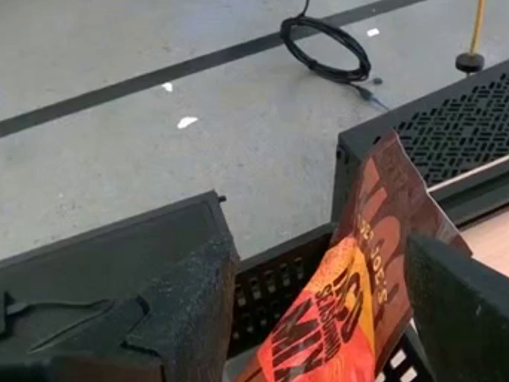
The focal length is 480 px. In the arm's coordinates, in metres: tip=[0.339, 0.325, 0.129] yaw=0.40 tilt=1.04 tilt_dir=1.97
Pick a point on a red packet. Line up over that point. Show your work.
Red packet: pixel (344, 305)
Where the gripper would land: (303, 355)
Error right in the picture ≈ 0.013 m
Error up in the picture ≈ 0.012 m
Picture right, in the arm's axes = (cos(yaw), sin(yaw)) = (cos(0.40), sin(0.40)) = (0.921, 0.389)
Picture up, in the arm's axes = (-sin(yaw), cos(yaw)) = (-0.389, 0.921)
Move = error right × picture right + error up × picture up = 0.013 × (0.921, 0.389) + 0.012 × (-0.389, 0.921) = (0.007, 0.016) m
New position = tip + move = (0.339, 0.325) + (0.007, 0.016) = (0.346, 0.341) m
Distance to move = √(0.007² + 0.016²) = 0.017 m
Lined up to begin with (within 0.02 m)? 0.017 < 0.02, so yes
